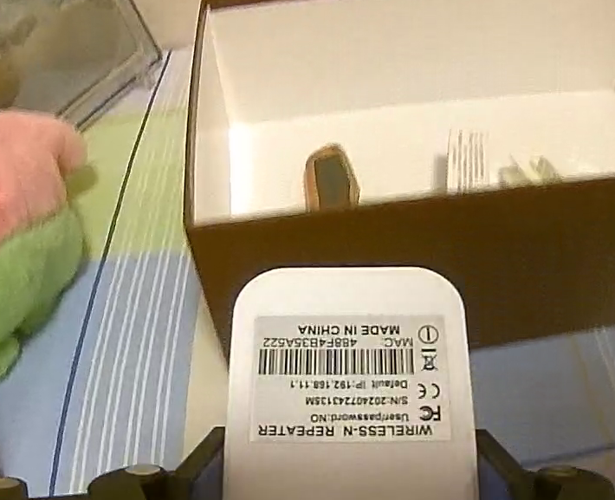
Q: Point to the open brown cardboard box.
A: (542, 263)
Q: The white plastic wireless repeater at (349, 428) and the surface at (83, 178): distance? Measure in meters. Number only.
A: 0.407
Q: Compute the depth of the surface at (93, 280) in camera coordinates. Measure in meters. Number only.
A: 0.407
